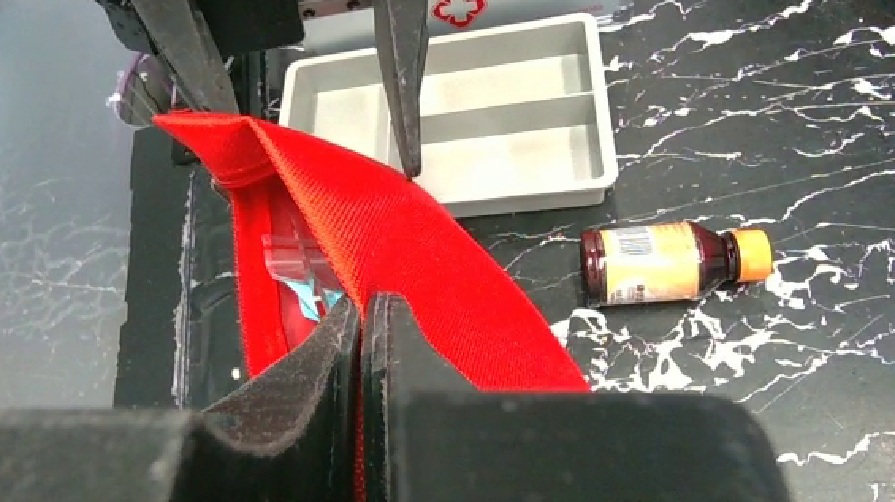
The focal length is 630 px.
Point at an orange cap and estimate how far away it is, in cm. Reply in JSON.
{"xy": [753, 243], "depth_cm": 33.5}
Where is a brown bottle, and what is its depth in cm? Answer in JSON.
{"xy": [672, 260], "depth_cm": 33.5}
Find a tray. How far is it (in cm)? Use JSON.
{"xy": [517, 132], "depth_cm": 44.4}
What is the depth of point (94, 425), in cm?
3.3
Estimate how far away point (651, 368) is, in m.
0.353
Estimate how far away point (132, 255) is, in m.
0.495
